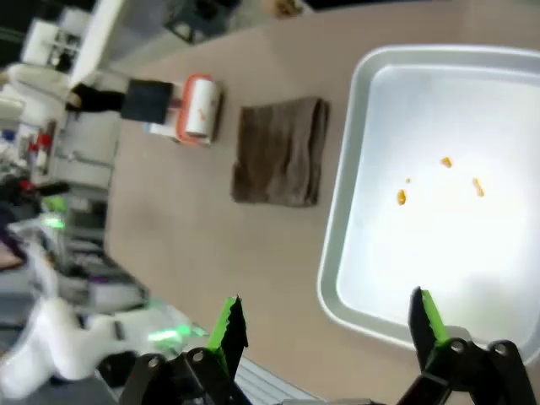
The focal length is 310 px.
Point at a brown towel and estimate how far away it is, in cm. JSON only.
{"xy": [276, 170], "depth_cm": 44.6}
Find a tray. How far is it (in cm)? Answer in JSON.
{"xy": [426, 105], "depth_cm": 32.4}
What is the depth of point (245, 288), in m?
0.49
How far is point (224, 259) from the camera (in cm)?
52.5
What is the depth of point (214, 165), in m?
0.56
